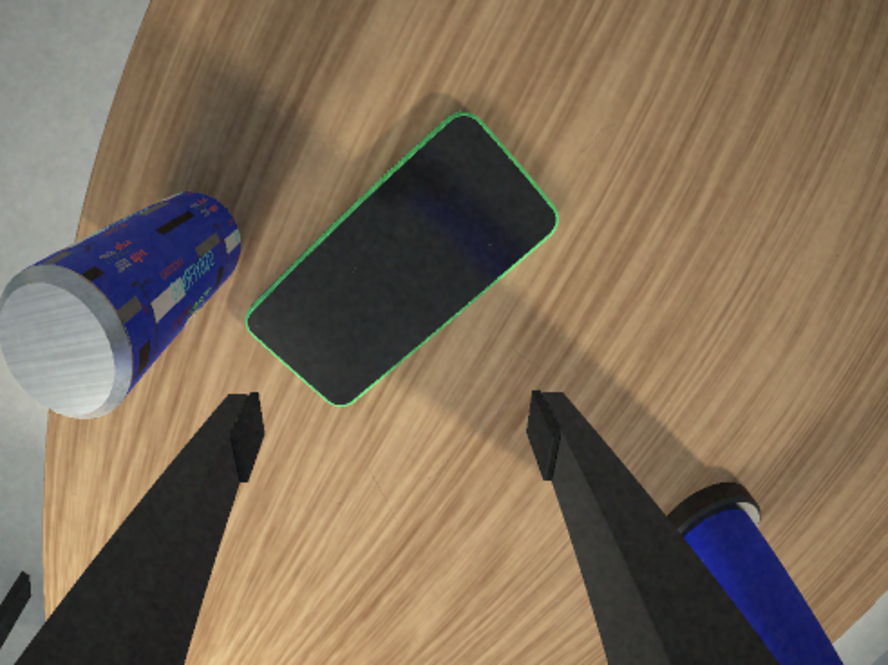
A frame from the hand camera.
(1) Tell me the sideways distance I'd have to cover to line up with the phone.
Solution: 0.5cm right
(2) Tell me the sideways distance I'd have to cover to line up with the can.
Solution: 8.1cm left
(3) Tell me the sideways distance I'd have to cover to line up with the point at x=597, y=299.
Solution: 11.1cm right
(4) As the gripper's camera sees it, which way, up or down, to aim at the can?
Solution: up
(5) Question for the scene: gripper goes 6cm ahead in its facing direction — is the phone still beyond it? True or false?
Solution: true
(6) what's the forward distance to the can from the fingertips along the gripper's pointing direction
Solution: 2.8cm
